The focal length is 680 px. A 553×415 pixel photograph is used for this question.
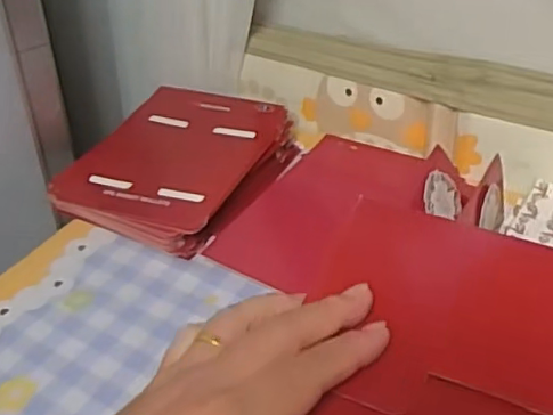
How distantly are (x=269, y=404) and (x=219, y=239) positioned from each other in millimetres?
484

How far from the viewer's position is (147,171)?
0.79 metres

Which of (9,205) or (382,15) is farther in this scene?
(9,205)

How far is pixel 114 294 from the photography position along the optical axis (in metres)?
0.68

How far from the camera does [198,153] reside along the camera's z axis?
803 mm

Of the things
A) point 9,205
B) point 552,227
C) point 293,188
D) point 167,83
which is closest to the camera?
point 552,227

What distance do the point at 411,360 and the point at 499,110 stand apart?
0.51 m

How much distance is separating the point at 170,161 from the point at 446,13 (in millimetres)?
421

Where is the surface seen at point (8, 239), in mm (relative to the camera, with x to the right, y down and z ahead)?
(-564, 67, 1398)

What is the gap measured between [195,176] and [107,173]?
10.9 cm

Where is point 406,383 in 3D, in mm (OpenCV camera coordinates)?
(52, 71, 283)

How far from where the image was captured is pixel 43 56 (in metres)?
0.77

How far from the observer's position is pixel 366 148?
2.847 ft

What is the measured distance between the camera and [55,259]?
71.9cm

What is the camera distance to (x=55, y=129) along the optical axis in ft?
2.71

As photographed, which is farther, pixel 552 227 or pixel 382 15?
pixel 382 15

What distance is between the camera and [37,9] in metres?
0.74

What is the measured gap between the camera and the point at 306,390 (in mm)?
263

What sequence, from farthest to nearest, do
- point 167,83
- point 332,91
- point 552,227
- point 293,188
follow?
1. point 167,83
2. point 332,91
3. point 293,188
4. point 552,227

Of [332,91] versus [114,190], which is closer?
[114,190]

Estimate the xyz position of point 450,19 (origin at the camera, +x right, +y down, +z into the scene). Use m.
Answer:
(0.232, -0.253, 0.903)

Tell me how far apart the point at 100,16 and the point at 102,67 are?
0.09 metres

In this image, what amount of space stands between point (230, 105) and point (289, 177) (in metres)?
0.15
